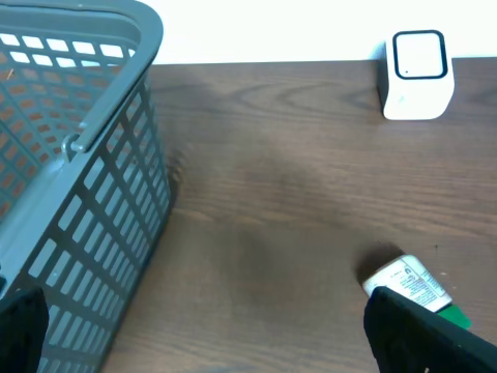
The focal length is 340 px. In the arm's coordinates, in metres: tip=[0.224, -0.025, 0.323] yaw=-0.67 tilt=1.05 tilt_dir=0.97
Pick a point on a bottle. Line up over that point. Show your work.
Bottle: pixel (402, 275)
Going straight down, the gripper lands: below the image
Offset right in the image ≈ 0.178 m
Offset up in the image ≈ 0.093 m
Image right, in the arm's axes = (cos(yaw), sin(yaw)) = (cos(-0.67), sin(-0.67)) = (0.784, -0.621)
Image up, in the arm's axes = (-sin(yaw), cos(yaw)) = (0.621, 0.784)
Move = offset right × image right + offset up × image up = 0.178 × (0.784, -0.621) + 0.093 × (0.621, 0.784) = (0.197, -0.038) m
Goal = tip + move = (0.224, -0.025) + (0.197, -0.038) = (0.421, -0.063) m
Length of the move = √(0.197² + (-0.038)²) = 0.201 m
Lined up before the move (within 0.02 m)? 0.201 ≥ 0.02, so no
